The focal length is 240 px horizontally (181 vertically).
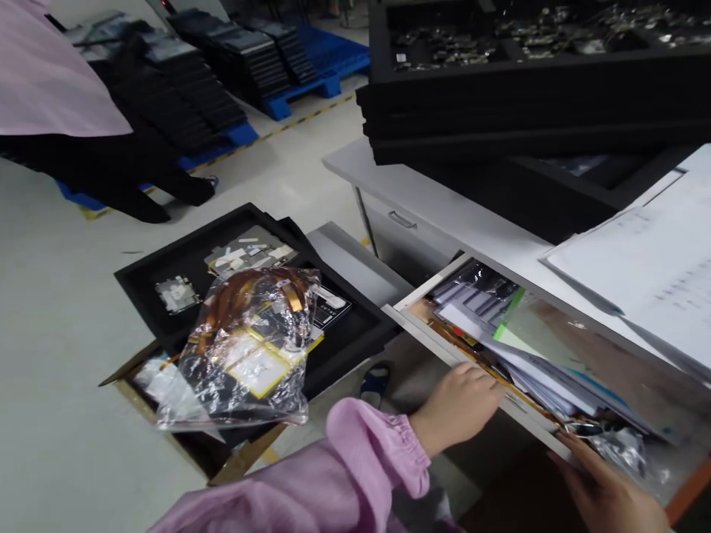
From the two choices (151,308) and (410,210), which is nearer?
(410,210)

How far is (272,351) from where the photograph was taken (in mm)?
368

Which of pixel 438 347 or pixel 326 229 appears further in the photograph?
pixel 326 229

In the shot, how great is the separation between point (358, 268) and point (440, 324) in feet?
0.757

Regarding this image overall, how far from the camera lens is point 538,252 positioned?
0.316m

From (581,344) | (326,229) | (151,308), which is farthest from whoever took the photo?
(326,229)

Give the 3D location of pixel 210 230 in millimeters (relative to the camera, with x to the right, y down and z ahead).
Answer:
(-286, -94, 506)

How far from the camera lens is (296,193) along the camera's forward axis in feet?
6.071

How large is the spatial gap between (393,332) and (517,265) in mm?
232

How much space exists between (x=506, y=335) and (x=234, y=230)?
0.563m

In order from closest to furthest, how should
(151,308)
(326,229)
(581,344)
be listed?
1. (581,344)
2. (151,308)
3. (326,229)

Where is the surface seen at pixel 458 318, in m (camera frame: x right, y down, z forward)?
(0.192, 0.128, 0.420)

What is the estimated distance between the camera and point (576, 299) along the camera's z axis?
11.18 inches

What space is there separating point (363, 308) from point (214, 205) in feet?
5.276

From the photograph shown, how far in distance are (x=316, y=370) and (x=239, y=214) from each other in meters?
0.407

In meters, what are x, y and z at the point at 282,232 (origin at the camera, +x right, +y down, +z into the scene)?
(-0.139, -0.087, 0.475)

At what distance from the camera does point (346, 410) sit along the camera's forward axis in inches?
11.50

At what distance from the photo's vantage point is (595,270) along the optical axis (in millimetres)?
286

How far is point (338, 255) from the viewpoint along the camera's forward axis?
0.549 meters

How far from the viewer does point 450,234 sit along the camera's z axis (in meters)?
0.365

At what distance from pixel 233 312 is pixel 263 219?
239 millimetres

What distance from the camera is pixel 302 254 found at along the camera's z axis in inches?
17.42

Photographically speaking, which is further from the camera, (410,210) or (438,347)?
(410,210)
